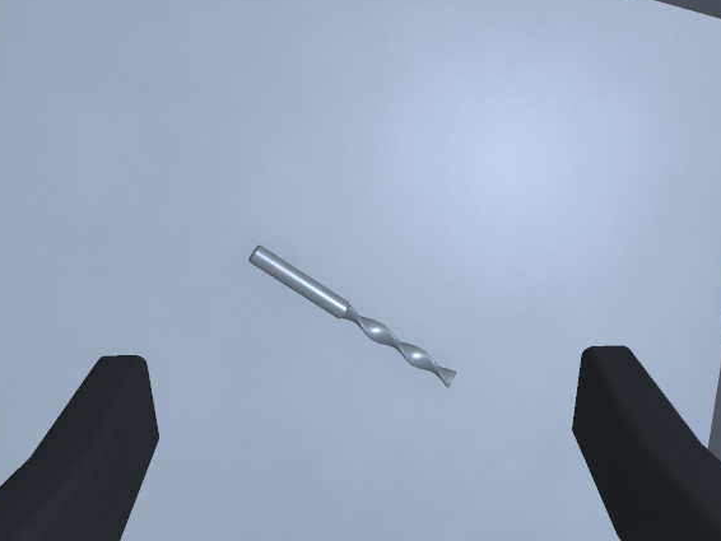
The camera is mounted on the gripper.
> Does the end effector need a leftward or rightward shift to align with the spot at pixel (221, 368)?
Left
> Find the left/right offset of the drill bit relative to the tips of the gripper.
0.5 cm left
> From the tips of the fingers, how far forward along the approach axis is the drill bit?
About 4.9 cm
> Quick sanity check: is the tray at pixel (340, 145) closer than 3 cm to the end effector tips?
No
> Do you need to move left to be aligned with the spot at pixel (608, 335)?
No
